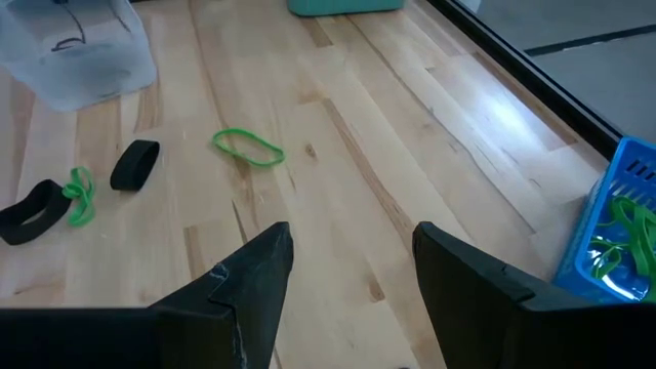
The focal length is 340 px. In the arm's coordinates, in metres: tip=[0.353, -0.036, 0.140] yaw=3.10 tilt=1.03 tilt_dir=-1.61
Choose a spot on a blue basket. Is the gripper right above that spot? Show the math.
Blue basket: at (627, 179)
Going straight down, the gripper lands at: (342, 343)
Error right in the image ≈ 0.247 m
Error up in the image ≈ 0.123 m
Image right, in the arm's axes = (cos(yaw), sin(yaw)) = (cos(3.10), sin(3.10)) = (-0.999, 0.042)
Image up, in the arm's axes = (-sin(yaw), cos(yaw)) = (-0.042, -0.999)
Move = error right * image right + error up * image up = 0.247 * (-0.999, 0.042) + 0.123 * (-0.042, -0.999) = (-0.252, -0.113) m
Target = tip + move = (0.353, -0.036) + (-0.252, -0.113) = (0.101, -0.149) m
Length of the move = sqrt((-0.252)^2 + (-0.113)^2) = 0.276 m
Lined up (within 0.02 m)? 0.276 >= 0.02, so no
